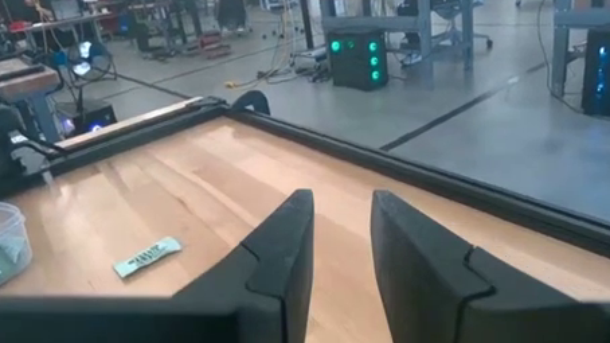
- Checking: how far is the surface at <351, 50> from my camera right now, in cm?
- Depth: 359.3 cm.
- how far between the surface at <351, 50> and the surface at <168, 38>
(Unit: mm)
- The distance is about 2153 mm.
